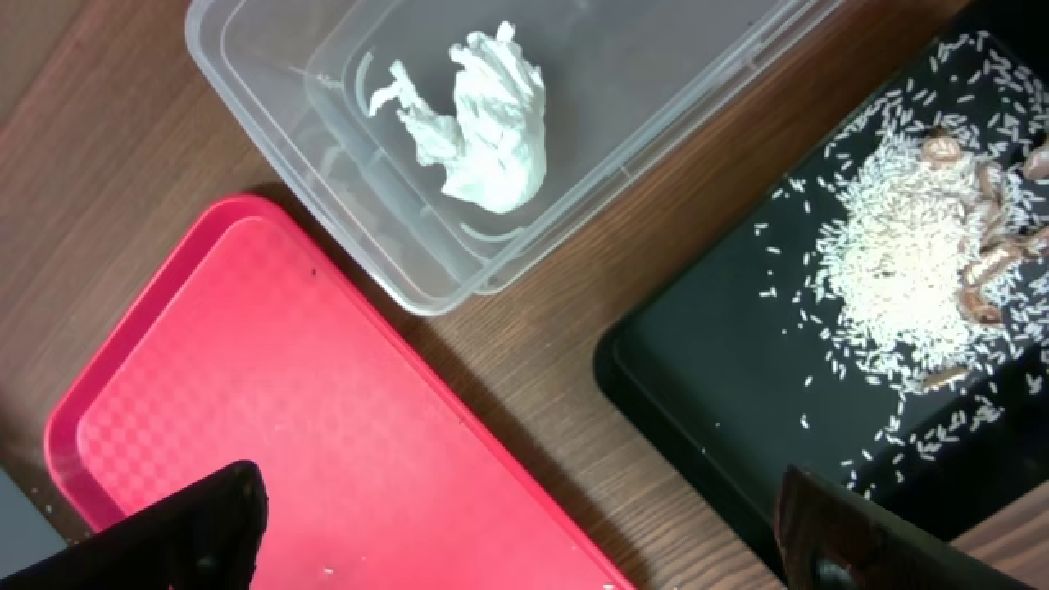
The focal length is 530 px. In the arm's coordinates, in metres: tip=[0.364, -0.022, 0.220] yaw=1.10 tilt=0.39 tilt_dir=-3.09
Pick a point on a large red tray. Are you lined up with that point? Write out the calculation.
Large red tray: pixel (295, 408)
Spot straight below the gripper: (598, 316)
Offset right in the image ~ -0.209 m
Offset up in the image ~ -0.072 m
Image right, in the arm's axes = (cos(yaw), sin(yaw)) = (cos(1.10), sin(1.10)) = (0.454, 0.891)
Image up, in the arm's axes = (-sin(yaw), cos(yaw)) = (-0.891, 0.454)
Move = offset right * image right + offset up * image up = -0.209 * (0.454, 0.891) + (-0.072) * (-0.891, 0.454) = (-0.031, -0.219) m
Target = tip + move = (0.364, -0.022) + (-0.031, -0.219) = (0.333, -0.241) m
Length of the move = sqrt((-0.031)**2 + (-0.219)**2) = 0.221 m
Lined up (within 0.02 m)? 0.221 >= 0.02, so no
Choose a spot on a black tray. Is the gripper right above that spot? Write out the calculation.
Black tray: pixel (740, 377)
Spot straight below the gripper: (598, 316)
Offset right in the image ~ 0.082 m
Offset up in the image ~ -0.033 m
Image right, in the arm's axes = (cos(yaw), sin(yaw)) = (cos(1.10), sin(1.10)) = (0.454, 0.891)
Image up, in the arm's axes = (-sin(yaw), cos(yaw)) = (-0.891, 0.454)
Move = offset right * image right + offset up * image up = 0.082 * (0.454, 0.891) + (-0.033) * (-0.891, 0.454) = (0.067, 0.058) m
Target = tip + move = (0.364, -0.022) + (0.067, 0.058) = (0.431, 0.036) m
Length of the move = sqrt(0.067**2 + 0.058**2) = 0.089 m
Lined up (within 0.02 m)? 0.089 >= 0.02, so no
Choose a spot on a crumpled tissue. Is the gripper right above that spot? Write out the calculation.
Crumpled tissue: pixel (476, 113)
Spot straight below the gripper: (598, 316)
Offset right in the image ~ -0.066 m
Offset up in the image ~ 0.114 m
Image right, in the arm's axes = (cos(yaw), sin(yaw)) = (cos(1.10), sin(1.10)) = (0.454, 0.891)
Image up, in the arm's axes = (-sin(yaw), cos(yaw)) = (-0.891, 0.454)
Move = offset right * image right + offset up * image up = -0.066 * (0.454, 0.891) + 0.114 * (-0.891, 0.454) = (-0.132, -0.007) m
Target = tip + move = (0.364, -0.022) + (-0.132, -0.007) = (0.232, -0.029) m
Length of the move = sqrt((-0.132)**2 + (-0.007)**2) = 0.132 m
Lined up (within 0.02 m)? 0.132 >= 0.02, so no
